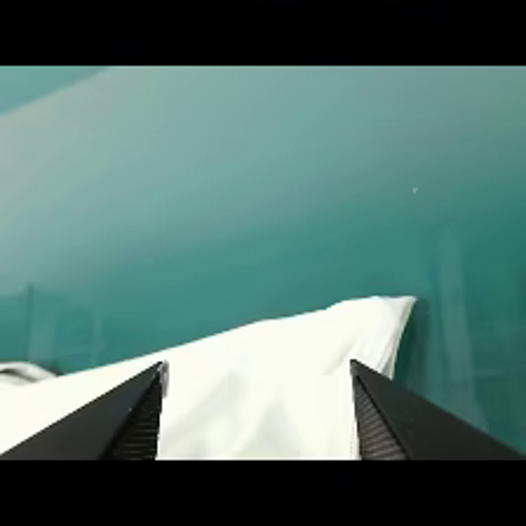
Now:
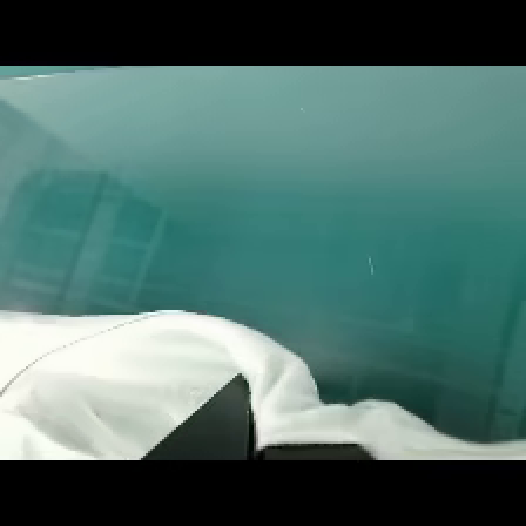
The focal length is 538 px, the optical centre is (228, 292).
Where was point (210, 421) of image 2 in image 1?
on the gripper
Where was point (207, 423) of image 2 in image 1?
on the gripper
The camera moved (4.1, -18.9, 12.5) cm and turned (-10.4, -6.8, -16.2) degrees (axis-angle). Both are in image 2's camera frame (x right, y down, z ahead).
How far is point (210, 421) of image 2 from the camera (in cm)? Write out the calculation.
In image 1: it moves with the camera, so can't triangulate
Depth ~ 14.6 cm
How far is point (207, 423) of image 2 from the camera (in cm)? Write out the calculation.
In image 1: it moves with the camera, so can't triangulate
Depth ~ 14.4 cm
